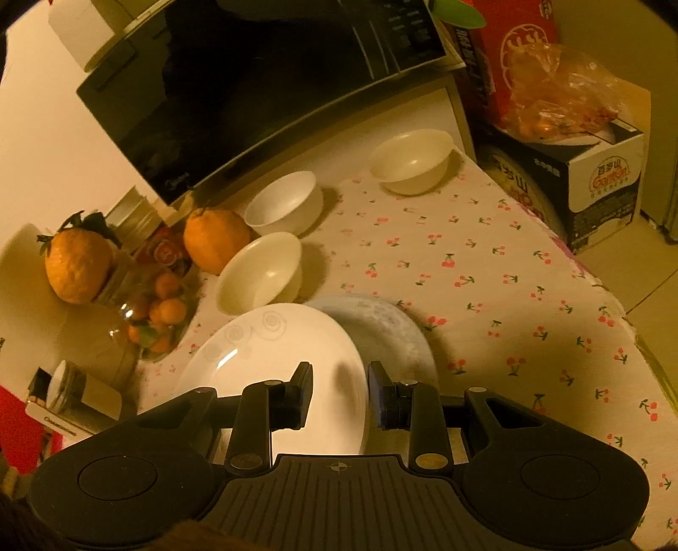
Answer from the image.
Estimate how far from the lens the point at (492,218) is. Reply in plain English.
It's about 27.9 cm away.
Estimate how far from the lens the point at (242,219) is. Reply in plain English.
It's about 43.2 cm away.
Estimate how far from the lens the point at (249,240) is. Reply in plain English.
It's about 43.1 cm away.
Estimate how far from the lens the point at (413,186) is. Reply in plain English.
It's about 33.8 cm away.
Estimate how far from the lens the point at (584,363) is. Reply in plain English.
It's about 16.6 cm away.
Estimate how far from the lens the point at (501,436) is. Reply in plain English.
It's about 6.0 cm away.
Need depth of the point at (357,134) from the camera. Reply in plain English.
Depth: 42.7 cm.
